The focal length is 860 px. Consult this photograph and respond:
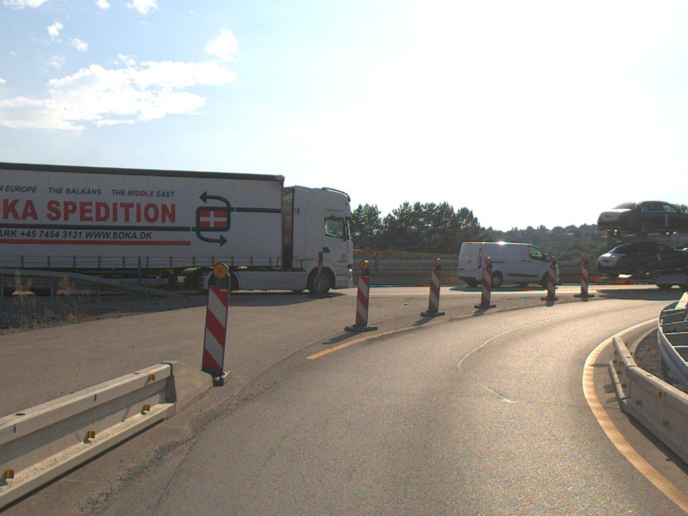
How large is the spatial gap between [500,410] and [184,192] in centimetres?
2086

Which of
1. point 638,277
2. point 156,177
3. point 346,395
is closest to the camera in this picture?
point 346,395

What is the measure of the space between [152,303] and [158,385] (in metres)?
16.9

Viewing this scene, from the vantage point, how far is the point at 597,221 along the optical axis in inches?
1524

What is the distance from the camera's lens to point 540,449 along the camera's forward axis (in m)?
7.70

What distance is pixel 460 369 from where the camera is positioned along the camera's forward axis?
1329 cm

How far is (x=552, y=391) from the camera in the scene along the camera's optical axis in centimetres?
1148

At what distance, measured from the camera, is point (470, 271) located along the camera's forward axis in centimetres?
3879

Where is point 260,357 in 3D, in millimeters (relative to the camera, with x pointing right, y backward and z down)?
(-1364, -13971, 1547)

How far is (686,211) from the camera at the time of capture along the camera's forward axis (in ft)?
135

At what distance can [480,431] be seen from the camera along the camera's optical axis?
8585 mm

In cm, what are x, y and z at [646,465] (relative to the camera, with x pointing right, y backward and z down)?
(268, -762, 175)

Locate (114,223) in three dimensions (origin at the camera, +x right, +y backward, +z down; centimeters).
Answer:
(-750, -2813, -107)

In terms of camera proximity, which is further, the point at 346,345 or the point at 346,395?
the point at 346,345

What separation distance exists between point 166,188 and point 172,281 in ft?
9.90

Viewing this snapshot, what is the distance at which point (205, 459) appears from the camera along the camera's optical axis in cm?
685

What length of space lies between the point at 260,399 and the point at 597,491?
4.65 m

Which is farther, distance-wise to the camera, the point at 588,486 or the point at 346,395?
the point at 346,395

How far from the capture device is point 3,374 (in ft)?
36.0

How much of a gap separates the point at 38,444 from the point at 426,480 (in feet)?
9.13

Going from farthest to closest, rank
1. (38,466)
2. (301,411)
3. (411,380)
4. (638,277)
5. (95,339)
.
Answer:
(638,277), (95,339), (411,380), (301,411), (38,466)

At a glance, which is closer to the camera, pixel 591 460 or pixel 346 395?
pixel 591 460

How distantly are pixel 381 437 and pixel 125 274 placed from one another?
72.4 ft
